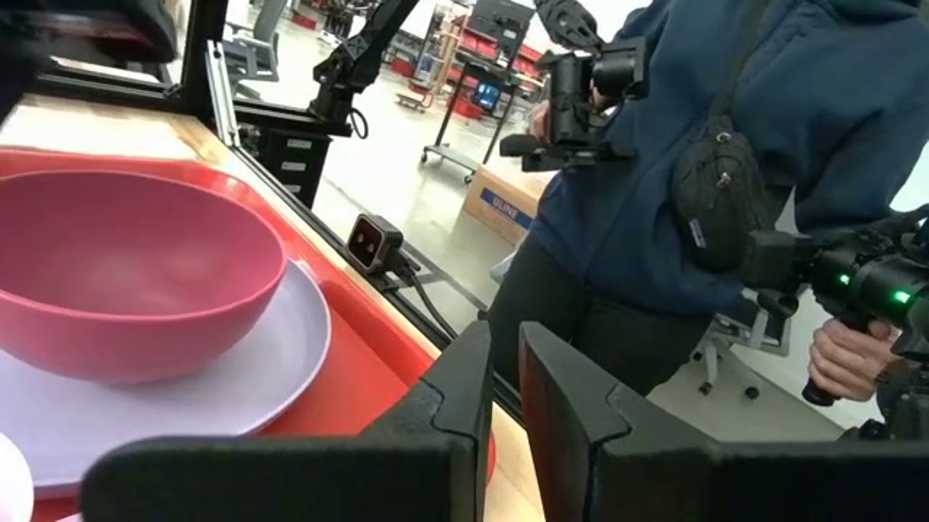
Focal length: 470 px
Query: Is the separation between the bowl at (142, 263) and the tool tip below 0.1 metres? (yes/no)
Result: no
Query: Is the separation between the plate at (68, 419) and the tool tip below 0.4 metres? (yes/no)
Result: yes
